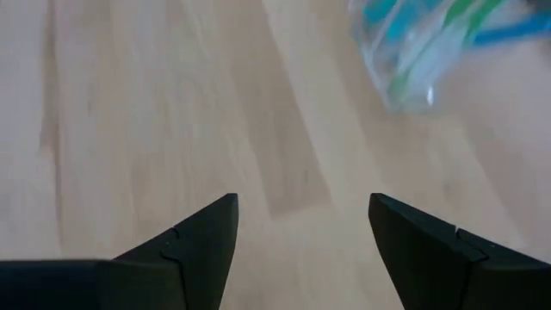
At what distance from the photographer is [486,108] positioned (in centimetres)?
25.6

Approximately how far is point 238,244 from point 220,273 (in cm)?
11.3

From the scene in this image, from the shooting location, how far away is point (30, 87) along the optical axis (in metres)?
0.217

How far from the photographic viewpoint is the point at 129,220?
0.192m

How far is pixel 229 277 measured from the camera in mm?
186

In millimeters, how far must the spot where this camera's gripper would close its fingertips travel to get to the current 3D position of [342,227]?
108

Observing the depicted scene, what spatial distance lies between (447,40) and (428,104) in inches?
2.80

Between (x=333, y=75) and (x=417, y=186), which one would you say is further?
(x=333, y=75)

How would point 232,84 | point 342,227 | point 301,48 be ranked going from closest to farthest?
point 342,227 → point 232,84 → point 301,48

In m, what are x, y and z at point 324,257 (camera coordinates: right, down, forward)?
(0.034, 0.072, 0.196)

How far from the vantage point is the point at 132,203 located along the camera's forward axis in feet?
0.642

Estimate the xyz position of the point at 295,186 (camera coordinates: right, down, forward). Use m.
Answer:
(0.015, 0.023, 0.212)

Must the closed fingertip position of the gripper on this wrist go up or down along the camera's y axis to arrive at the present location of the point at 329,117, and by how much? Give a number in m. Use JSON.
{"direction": "up", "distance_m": 0.052}

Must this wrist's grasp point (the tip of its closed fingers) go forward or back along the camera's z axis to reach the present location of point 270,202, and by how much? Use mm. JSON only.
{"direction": "forward", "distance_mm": 97}

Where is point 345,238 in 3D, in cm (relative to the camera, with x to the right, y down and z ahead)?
(5.1, 6.0, 20.2)

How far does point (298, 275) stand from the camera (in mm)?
190

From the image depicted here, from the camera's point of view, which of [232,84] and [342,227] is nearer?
[342,227]

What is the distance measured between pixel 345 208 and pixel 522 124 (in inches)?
7.59

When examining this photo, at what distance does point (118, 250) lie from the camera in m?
0.184

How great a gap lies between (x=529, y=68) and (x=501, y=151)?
0.111 m

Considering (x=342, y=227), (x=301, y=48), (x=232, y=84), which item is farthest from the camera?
(x=301, y=48)

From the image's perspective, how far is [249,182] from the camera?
0.688 ft

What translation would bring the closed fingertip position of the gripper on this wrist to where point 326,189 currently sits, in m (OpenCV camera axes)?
(0.028, 0.006, 0.105)

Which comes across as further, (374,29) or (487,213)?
(374,29)

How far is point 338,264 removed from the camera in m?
0.196

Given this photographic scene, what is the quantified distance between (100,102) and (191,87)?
0.072 metres

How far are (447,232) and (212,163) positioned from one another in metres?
0.170
